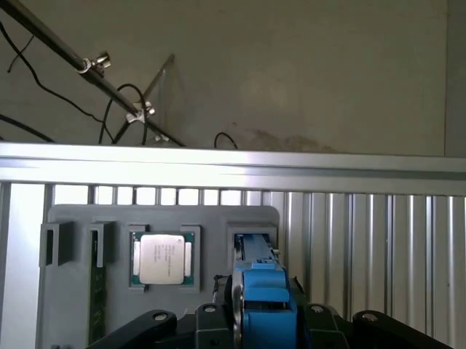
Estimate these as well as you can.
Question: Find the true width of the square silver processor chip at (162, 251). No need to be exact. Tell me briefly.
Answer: To fit around the square silver processor chip at (162, 251), the fingers should spread 4 centimeters.

